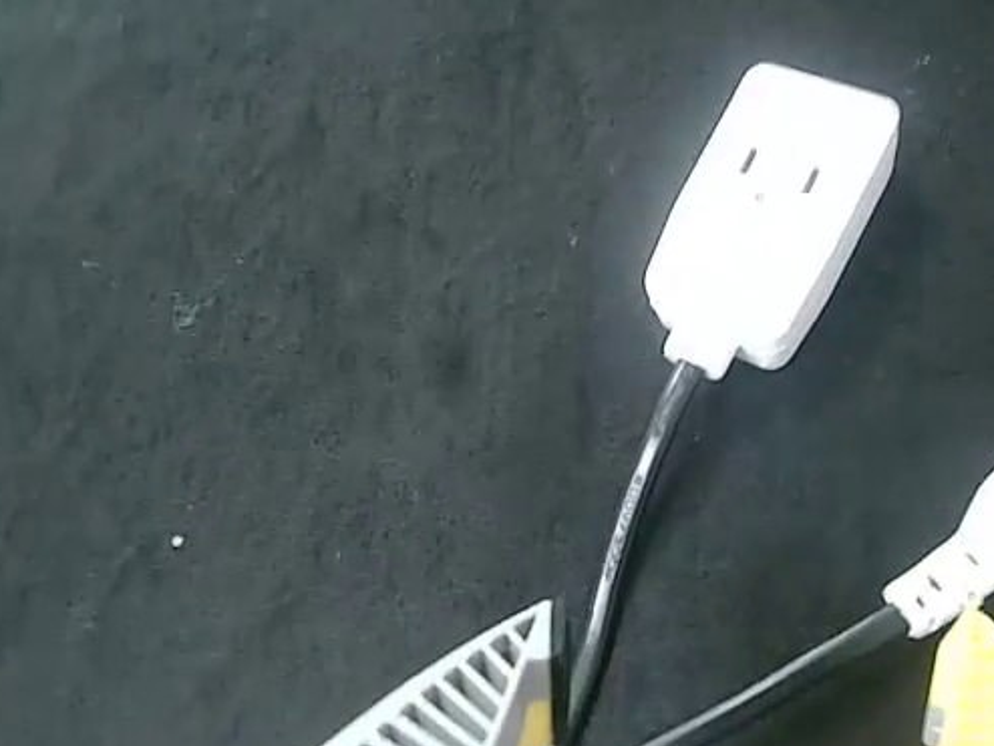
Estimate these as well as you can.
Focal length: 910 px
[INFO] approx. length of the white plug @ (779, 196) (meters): 0.055
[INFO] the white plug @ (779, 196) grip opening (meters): 0.032
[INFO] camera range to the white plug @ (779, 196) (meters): 0.160
